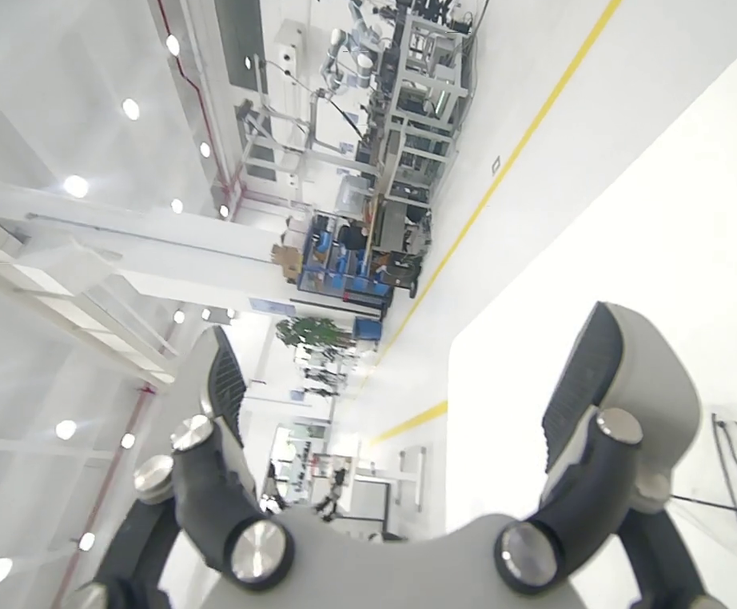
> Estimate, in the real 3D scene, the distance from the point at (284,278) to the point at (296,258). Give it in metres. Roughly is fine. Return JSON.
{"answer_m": 0.4}
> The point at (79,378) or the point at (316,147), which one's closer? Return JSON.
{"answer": "point at (316,147)"}
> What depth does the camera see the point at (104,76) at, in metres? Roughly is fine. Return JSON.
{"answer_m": 4.7}
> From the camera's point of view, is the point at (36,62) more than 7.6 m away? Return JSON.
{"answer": false}
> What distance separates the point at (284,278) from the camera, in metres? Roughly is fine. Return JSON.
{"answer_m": 5.5}
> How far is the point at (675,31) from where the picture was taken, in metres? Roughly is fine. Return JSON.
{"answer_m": 1.2}
